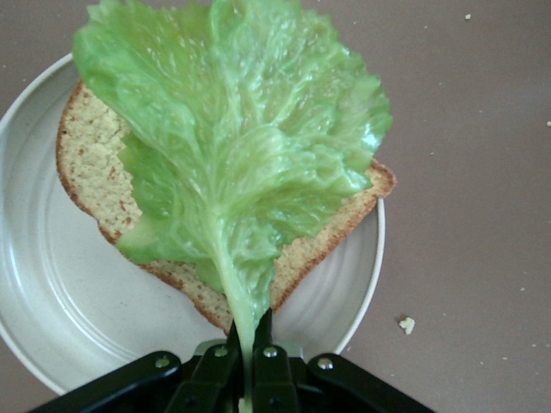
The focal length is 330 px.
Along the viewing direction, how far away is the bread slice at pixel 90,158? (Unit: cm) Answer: 16.1
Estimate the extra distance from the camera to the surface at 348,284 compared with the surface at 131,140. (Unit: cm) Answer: 6.0
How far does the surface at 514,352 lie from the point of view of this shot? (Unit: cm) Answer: 20.1
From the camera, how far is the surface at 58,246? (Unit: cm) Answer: 17.7
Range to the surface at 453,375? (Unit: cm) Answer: 19.8
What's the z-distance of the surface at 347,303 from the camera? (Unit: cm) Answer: 17.5
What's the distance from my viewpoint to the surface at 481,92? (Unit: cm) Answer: 20.1
